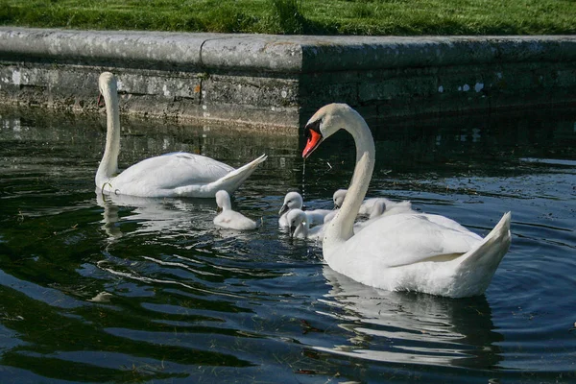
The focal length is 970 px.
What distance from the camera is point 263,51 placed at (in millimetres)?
10180

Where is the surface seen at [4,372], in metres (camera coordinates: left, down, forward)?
(1.16, 0.74, 3.98)

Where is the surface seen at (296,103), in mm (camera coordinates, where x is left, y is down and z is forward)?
(-86, -937, 10227)

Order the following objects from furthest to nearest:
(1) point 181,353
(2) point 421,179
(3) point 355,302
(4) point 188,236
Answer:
(2) point 421,179 → (4) point 188,236 → (3) point 355,302 → (1) point 181,353

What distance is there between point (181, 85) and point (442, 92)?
125 inches

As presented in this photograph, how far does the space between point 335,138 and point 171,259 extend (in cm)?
507

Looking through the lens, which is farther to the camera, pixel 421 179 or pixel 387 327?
pixel 421 179

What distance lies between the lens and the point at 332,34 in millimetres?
12109

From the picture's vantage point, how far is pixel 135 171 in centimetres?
786

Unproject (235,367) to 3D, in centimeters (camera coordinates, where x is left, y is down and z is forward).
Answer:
(22, 72, 399)

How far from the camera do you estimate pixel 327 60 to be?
10211 millimetres

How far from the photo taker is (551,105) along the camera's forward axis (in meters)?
12.9

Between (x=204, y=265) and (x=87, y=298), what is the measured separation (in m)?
0.86

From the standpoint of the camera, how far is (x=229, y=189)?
770 cm

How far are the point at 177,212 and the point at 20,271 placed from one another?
1.96 m

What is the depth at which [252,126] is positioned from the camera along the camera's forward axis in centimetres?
1065

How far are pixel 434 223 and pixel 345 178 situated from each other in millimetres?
3202

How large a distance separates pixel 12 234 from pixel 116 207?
4.00ft

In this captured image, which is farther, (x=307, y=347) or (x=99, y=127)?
(x=99, y=127)

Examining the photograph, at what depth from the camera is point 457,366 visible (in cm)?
405

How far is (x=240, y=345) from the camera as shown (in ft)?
13.9

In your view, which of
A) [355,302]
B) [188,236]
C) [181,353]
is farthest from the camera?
[188,236]
